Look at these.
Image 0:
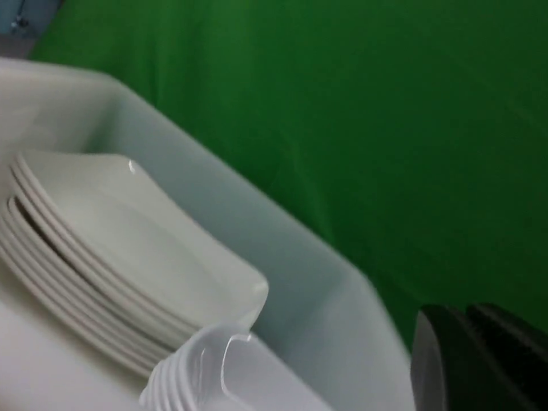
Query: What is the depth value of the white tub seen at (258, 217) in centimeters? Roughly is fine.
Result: roughly 63 centimeters
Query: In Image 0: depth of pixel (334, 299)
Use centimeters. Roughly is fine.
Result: roughly 64 centimeters
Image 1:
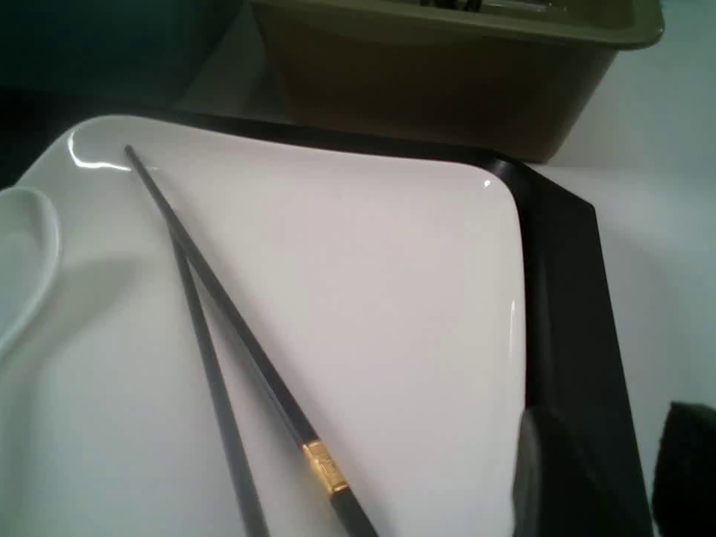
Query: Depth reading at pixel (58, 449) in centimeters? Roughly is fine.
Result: roughly 25 centimeters
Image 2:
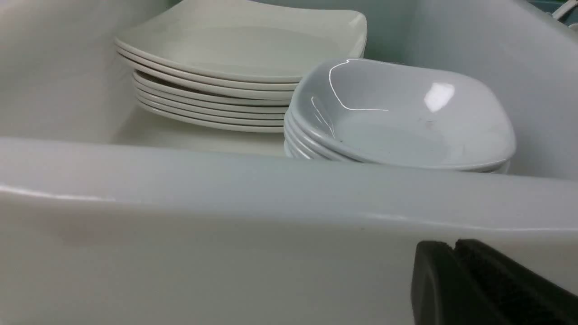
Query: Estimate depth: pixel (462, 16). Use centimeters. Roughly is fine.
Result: roughly 44 centimeters
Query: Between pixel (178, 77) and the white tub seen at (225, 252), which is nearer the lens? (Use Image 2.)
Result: the white tub seen at (225, 252)
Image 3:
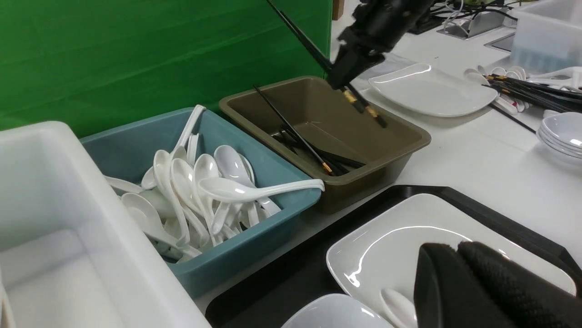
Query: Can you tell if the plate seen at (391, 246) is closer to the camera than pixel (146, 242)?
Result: nope
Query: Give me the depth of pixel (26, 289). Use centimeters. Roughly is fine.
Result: roughly 48 centimeters
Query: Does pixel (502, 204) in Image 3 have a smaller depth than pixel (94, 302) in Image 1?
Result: nope
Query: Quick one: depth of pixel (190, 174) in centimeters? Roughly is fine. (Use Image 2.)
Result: roughly 13 centimeters
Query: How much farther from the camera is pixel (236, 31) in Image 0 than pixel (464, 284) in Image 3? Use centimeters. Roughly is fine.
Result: 53 centimeters
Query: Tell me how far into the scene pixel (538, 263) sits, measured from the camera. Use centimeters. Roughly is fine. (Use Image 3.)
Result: roughly 52 centimeters
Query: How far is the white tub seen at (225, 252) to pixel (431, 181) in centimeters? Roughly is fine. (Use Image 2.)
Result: roughly 7 centimeters
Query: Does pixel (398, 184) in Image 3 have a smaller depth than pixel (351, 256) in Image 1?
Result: nope
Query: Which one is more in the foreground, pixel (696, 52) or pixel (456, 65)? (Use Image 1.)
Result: pixel (456, 65)
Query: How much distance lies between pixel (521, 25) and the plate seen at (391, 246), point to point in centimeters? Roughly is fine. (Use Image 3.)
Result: roughly 88 centimeters
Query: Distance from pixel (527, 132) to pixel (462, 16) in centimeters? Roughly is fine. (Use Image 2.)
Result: roughly 19 centimeters
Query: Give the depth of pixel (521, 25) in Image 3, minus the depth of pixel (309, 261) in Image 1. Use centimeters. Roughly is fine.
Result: 79 centimeters
